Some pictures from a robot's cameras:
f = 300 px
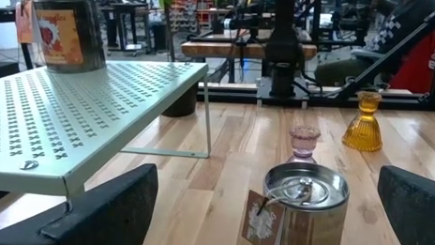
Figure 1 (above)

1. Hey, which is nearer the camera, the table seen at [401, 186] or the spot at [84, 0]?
The table seen at [401, 186].
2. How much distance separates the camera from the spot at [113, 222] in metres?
0.079 m.
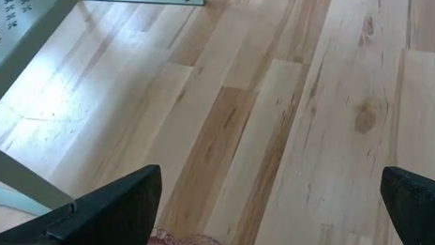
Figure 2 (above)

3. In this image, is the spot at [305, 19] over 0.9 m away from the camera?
No.
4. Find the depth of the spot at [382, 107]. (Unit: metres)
0.283 m.
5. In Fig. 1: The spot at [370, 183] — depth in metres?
0.412 m.
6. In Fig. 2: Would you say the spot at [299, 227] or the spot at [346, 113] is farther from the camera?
The spot at [346, 113].
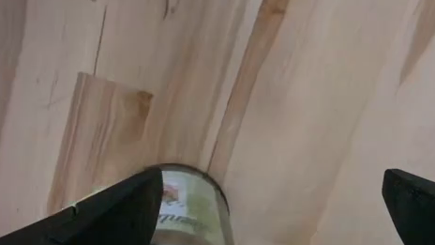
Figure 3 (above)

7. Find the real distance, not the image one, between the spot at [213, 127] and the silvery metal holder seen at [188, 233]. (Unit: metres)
0.075 m.
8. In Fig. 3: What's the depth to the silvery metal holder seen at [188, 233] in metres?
0.131 m.
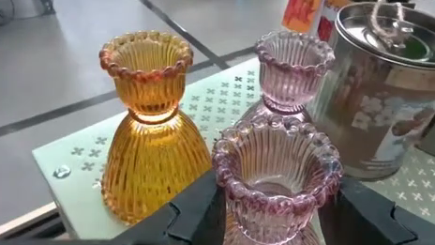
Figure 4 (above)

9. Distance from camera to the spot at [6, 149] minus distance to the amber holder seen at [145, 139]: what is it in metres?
1.343 m.
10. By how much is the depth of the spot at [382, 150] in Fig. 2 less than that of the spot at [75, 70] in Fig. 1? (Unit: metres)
0.154 m.
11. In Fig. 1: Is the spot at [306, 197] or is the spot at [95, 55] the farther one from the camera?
The spot at [95, 55].
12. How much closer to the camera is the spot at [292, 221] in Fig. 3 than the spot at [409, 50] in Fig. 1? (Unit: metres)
0.444 m.
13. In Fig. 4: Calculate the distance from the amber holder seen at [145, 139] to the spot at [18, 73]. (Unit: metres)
2.151 m.
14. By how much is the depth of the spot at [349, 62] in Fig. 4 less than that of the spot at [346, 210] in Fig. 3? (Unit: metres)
0.051 m.
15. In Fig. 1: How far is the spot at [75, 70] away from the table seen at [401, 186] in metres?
0.414 m.
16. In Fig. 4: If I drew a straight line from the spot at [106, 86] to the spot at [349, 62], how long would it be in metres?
1.871 m.
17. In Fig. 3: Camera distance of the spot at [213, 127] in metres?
0.191 m.
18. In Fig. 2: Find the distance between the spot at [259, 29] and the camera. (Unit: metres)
0.378 m.
